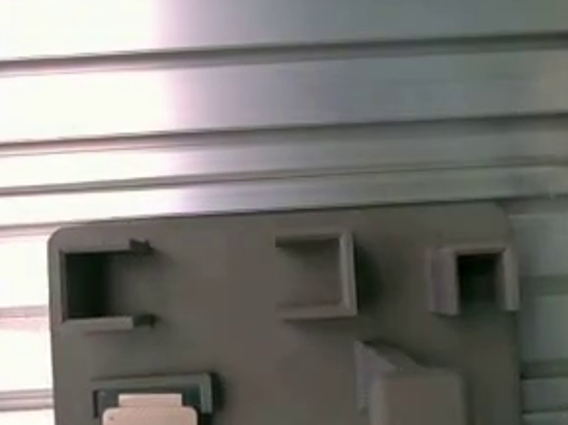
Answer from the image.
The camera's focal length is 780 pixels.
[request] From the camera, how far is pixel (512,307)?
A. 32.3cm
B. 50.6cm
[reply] A
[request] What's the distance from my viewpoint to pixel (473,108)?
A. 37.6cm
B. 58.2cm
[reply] A
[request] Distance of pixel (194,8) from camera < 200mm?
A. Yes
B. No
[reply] B
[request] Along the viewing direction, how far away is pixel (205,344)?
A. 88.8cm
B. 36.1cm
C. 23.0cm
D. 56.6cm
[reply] B
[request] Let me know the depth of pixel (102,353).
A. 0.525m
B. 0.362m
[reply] B
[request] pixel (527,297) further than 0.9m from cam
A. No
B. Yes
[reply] A
